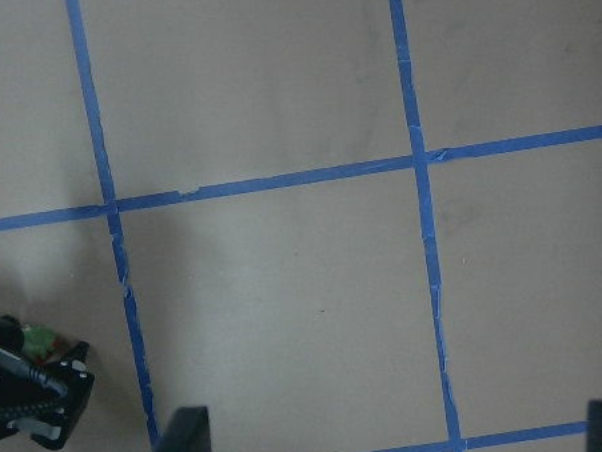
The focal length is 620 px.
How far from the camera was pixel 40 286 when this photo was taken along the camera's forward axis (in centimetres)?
50.7

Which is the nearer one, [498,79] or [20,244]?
[498,79]

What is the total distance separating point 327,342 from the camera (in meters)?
0.500

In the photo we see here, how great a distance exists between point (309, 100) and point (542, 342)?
0.266 meters

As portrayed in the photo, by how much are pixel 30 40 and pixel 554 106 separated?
1.311ft

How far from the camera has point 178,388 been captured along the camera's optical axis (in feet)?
1.688

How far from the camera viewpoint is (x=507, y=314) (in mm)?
485

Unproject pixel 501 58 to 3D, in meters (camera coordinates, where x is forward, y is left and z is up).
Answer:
(0.452, -0.151, 0.127)

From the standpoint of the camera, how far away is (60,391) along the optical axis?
416mm

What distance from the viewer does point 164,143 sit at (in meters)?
0.481

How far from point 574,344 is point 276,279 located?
243 mm

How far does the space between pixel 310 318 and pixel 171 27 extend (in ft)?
0.812

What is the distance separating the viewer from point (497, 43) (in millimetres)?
451

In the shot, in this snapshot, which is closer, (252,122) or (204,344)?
(252,122)

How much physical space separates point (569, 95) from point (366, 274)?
0.208m

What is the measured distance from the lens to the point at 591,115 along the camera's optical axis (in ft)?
1.491

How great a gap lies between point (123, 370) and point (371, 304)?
0.675ft

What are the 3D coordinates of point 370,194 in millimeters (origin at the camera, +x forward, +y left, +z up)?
(477, -54, 25)

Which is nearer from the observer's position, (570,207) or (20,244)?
(570,207)

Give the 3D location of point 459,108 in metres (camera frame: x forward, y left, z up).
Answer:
(0.461, -0.121, 0.089)

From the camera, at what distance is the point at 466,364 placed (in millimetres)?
495
